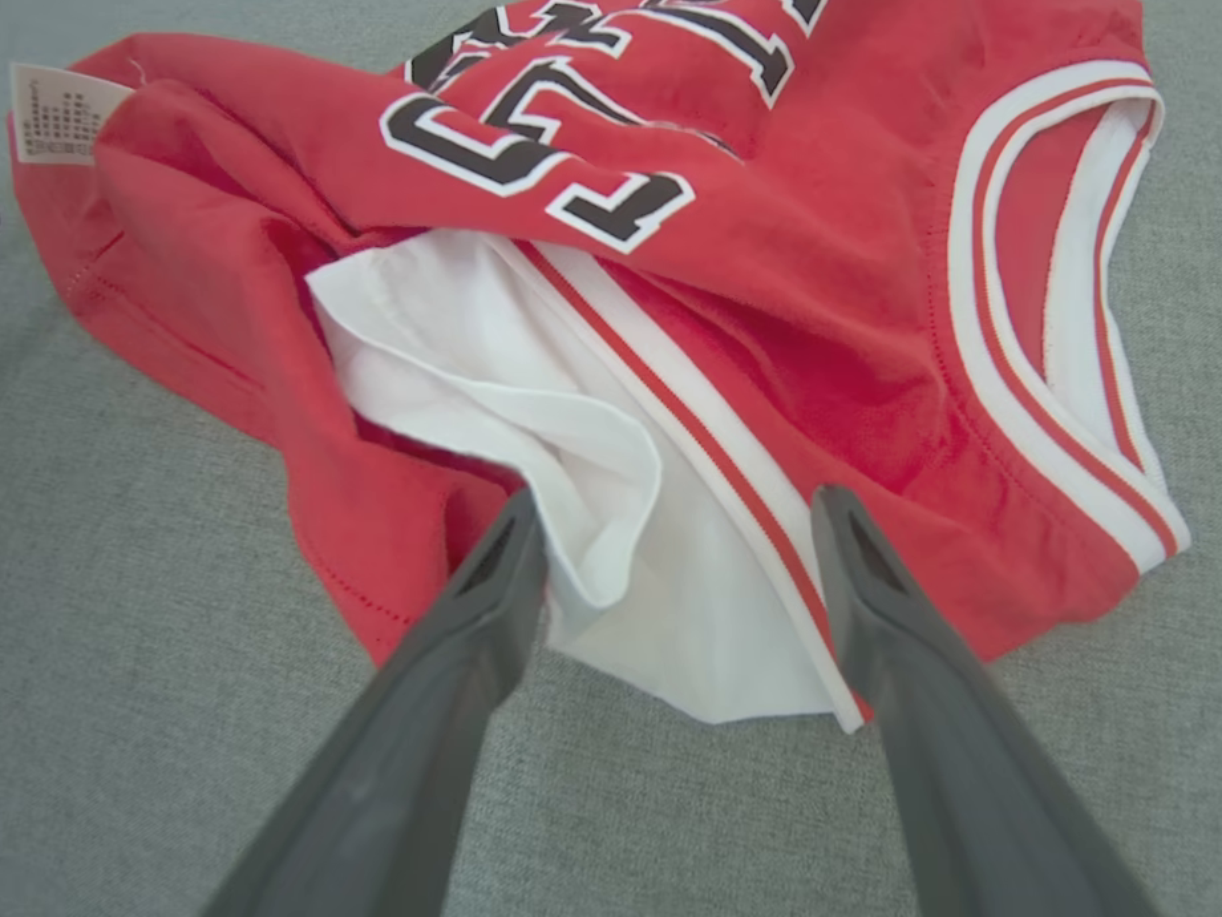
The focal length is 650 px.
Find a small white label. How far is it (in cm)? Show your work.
Pixel: (55, 114)
Edge pixels: (68, 165), (71, 72)
Apparent size = sqrt((71 - 68)**2 + (165 - 72)**2) = 93 px
Physical size ~ 2.5 cm
Distance = focal length * physical size / apparent size = 650 * 2.5 / 93 = 17.5 cm
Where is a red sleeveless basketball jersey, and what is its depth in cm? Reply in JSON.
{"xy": [783, 267], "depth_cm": 13.9}
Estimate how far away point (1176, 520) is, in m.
0.14
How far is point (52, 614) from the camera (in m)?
0.17
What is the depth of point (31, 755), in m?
0.16
